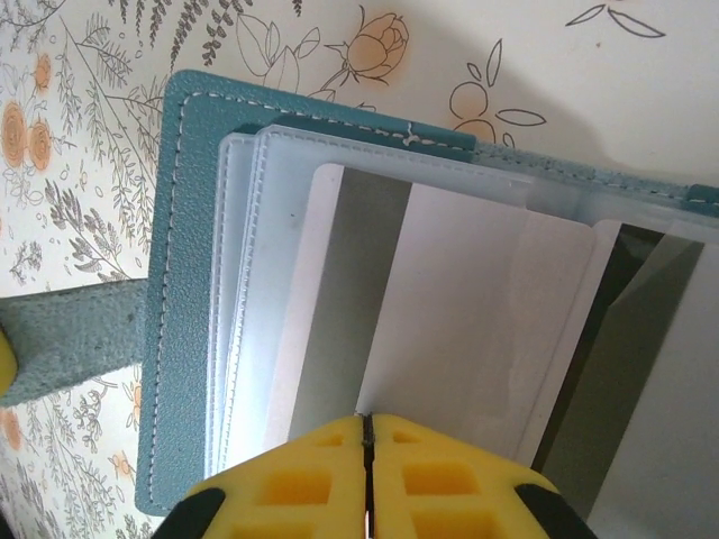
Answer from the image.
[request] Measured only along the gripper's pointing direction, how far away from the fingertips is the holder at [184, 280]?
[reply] around 0.008 metres
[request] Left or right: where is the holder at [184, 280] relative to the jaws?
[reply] left
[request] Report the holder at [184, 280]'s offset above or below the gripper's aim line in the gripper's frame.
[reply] up by 0.033 metres
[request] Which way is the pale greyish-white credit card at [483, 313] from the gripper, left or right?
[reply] right
